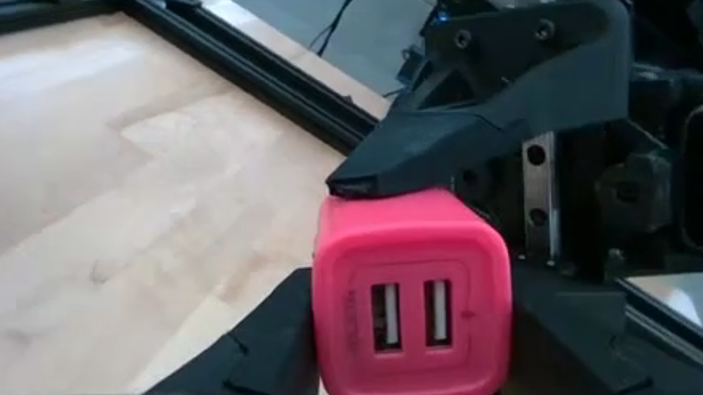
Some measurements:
Q: How much farther than point (x=160, y=243) is point (x=114, y=87) from the camera?
A) 3.7 inches
B) 7.7 inches
A: A
Q: What's the distance to point (x=294, y=384) from the camera position?
A) 0.8 inches
B) 1.5 inches
C) 2.8 inches
A: C
Q: What is the true 3D distance from point (x=42, y=178) to point (x=294, y=384)?
A) 17.3 inches
B) 11.8 inches
A: B
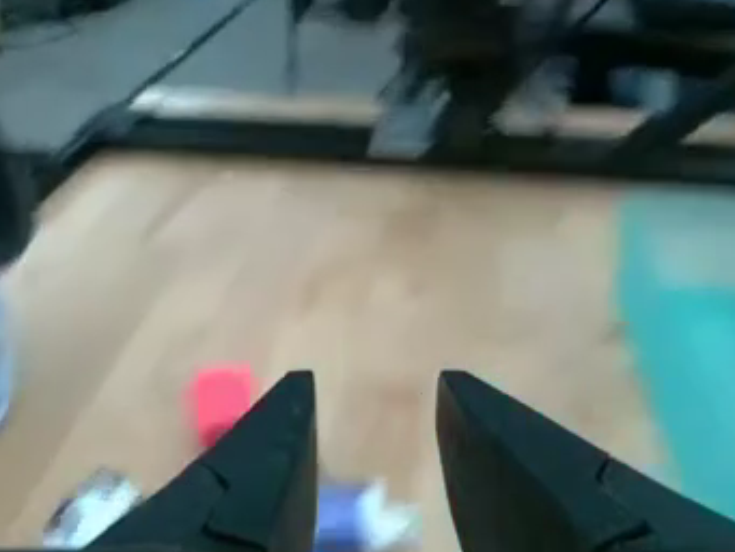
Q: What's the distance to point (x=78, y=468) from the camera position?
A) 8.4 inches
B) 13.9 inches
A: B
Q: What is the true 3D distance from point (x=244, y=221) to point (x=78, y=468)?
A) 10.5 inches
B) 5.9 inches
A: A
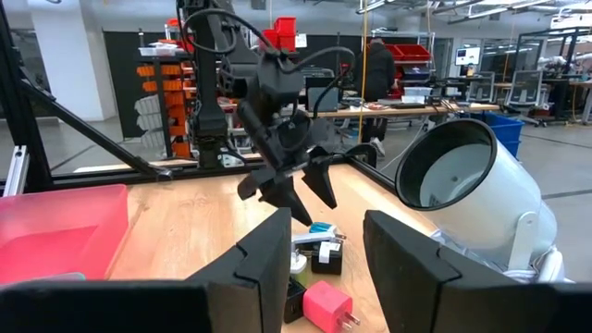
Q: What's the distance to point (x=80, y=88) from the camera position?
A) 117.4 inches
B) 164.9 inches
C) 231.8 inches
A: B
Q: What is the true 3D distance from point (x=144, y=262) to point (x=77, y=158)?
A) 141.8 inches
B) 301.3 inches
A: A
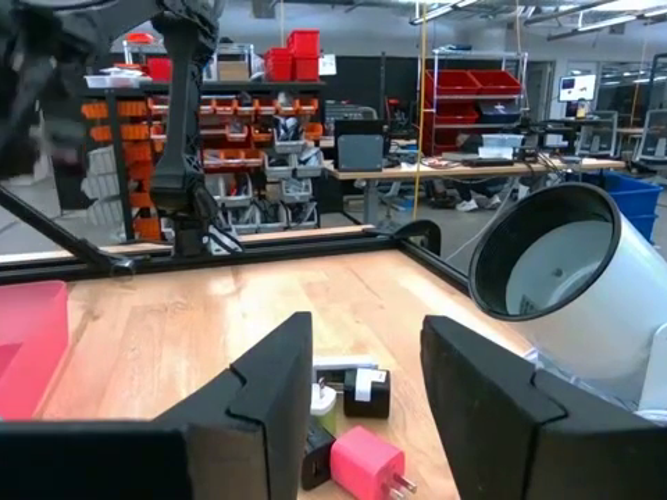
Q: What's the distance to point (x=138, y=134) from the camera position?
A) 94.0 inches
B) 51.5 inches
A: A
Q: What is the true 3D distance from point (x=500, y=253) to point (x=242, y=204)?
A) 140.5 inches
B) 82.6 inches
C) 239.0 inches
D) 406.7 inches
A: B
